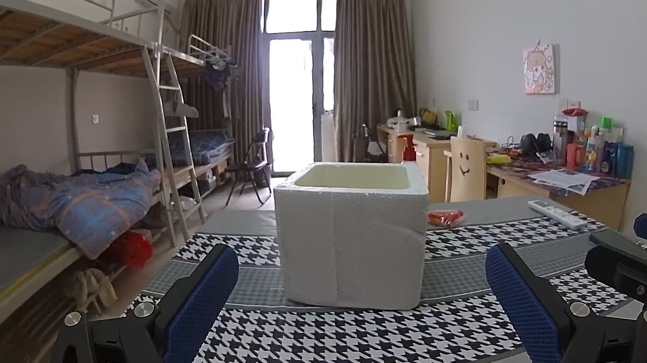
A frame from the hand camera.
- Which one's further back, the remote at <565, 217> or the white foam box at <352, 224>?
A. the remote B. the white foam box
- A
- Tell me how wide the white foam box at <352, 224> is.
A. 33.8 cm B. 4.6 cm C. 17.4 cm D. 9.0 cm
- C
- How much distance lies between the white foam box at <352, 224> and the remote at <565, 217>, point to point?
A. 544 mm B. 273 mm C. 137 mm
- A
